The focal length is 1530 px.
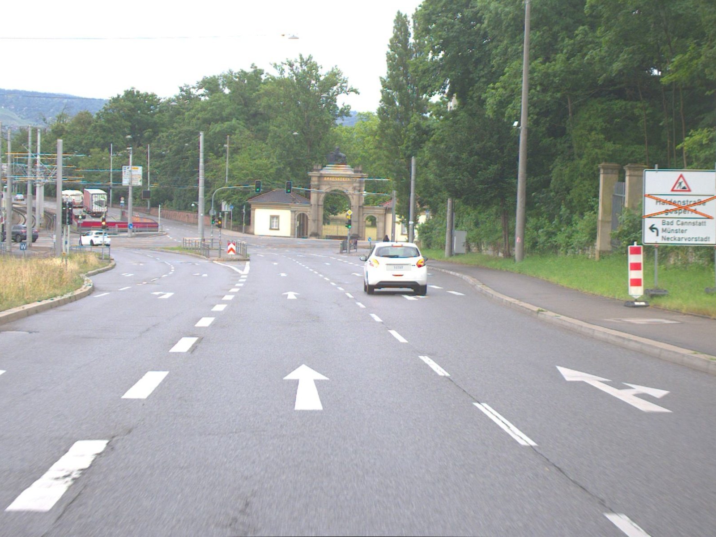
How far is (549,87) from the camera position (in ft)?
227

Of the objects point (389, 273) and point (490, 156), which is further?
point (490, 156)

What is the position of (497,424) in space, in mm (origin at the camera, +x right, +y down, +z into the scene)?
(1186, 1316, 13016)

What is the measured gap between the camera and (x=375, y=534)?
8.09 m

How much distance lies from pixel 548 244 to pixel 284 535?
65141 mm

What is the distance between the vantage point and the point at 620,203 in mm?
59643

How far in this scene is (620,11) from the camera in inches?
2389

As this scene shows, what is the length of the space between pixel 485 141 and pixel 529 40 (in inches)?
231

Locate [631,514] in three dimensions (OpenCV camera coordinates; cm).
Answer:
(156, 140, 879)

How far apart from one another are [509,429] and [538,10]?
6148 centimetres

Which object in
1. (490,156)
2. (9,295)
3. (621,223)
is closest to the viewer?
(9,295)

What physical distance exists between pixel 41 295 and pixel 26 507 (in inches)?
1056

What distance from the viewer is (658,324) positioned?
26652 millimetres

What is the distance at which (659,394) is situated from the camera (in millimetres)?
15694

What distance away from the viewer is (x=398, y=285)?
41696 millimetres

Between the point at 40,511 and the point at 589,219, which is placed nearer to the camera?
the point at 40,511

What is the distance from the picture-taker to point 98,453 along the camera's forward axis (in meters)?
11.0

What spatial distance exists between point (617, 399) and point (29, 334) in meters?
12.2

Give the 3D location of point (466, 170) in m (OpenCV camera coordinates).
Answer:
(5.51, -4.91, 77.76)

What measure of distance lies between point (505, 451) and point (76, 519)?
152 inches

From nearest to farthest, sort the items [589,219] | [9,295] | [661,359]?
[661,359], [9,295], [589,219]

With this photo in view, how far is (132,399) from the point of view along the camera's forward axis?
1458 cm

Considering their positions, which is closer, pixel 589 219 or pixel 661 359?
pixel 661 359
